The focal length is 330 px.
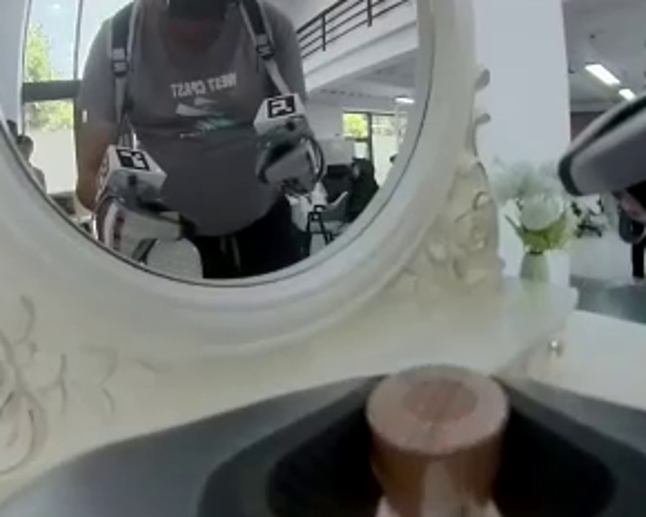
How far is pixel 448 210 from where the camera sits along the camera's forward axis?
405mm

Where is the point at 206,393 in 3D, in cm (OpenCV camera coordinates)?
(-10.5, 11.8, 30.0)

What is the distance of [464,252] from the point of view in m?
0.435

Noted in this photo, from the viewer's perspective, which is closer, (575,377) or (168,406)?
(168,406)

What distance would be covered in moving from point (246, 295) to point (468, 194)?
306 millimetres

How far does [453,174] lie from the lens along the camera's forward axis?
0.387 metres

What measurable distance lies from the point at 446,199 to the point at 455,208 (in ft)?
0.068

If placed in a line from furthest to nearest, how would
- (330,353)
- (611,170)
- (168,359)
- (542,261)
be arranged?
(542,261)
(330,353)
(168,359)
(611,170)

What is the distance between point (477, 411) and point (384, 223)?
0.301 metres

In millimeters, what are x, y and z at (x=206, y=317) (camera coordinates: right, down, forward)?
(-96, 48, 284)

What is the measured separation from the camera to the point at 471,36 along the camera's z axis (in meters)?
0.355

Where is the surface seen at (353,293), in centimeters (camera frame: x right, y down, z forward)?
(3.0, 3.5, 34.4)

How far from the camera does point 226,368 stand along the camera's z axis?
303 millimetres

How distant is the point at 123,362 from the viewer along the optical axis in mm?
259

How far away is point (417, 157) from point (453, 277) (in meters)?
0.176

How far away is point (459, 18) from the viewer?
1.120ft

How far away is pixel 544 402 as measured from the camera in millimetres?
70

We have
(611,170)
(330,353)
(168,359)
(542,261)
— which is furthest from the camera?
(542,261)

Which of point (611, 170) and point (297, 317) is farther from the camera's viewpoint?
point (297, 317)

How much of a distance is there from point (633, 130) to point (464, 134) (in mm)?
283

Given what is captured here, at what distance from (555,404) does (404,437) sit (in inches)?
1.52

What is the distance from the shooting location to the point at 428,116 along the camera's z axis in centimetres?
37.4

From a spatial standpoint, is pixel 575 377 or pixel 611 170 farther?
pixel 575 377
